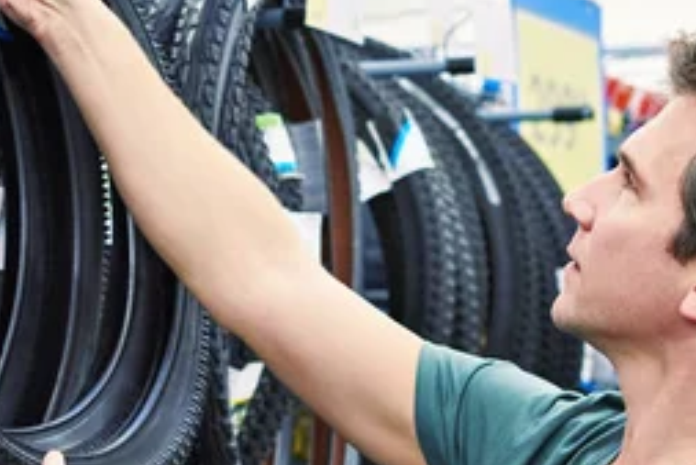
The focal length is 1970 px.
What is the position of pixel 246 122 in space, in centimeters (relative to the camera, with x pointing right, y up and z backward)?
(-13, 14, -248)

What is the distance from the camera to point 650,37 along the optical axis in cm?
1038

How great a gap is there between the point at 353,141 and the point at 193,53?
55 cm

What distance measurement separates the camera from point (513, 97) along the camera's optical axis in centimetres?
419

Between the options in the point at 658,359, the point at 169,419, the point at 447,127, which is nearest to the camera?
the point at 658,359

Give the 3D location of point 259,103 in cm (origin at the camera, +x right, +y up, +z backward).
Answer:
(-12, 18, -276)

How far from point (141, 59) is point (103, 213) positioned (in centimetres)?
23

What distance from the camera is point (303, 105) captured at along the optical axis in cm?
298

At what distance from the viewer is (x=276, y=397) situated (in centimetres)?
270

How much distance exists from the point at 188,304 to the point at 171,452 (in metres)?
0.22

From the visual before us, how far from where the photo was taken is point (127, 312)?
2.19m

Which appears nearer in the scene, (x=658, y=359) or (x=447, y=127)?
(x=658, y=359)

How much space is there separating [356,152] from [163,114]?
94 cm

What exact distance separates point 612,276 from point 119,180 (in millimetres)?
538

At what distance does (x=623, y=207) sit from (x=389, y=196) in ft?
4.83

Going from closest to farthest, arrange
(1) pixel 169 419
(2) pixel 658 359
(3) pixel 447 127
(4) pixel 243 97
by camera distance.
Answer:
1. (2) pixel 658 359
2. (1) pixel 169 419
3. (4) pixel 243 97
4. (3) pixel 447 127

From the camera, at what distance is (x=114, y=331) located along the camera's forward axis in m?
2.22

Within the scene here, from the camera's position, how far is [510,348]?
11.5 feet

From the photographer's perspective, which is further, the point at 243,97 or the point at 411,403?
the point at 243,97

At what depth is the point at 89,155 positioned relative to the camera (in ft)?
7.10

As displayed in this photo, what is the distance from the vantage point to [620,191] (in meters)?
1.79

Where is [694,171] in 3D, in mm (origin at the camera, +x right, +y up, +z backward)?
(296, 52, -1722)

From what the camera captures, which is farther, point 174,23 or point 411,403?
point 174,23
